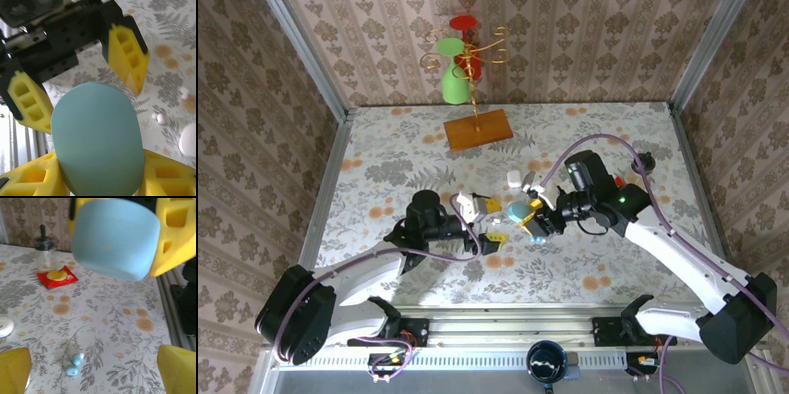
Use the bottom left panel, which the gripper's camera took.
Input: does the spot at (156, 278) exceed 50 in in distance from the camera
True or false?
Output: false
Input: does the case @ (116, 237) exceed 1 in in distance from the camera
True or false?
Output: true
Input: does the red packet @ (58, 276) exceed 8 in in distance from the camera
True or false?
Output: true
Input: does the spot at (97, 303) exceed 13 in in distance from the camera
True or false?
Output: true
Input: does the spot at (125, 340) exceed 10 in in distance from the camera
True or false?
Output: true
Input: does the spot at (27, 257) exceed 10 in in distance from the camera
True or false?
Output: true
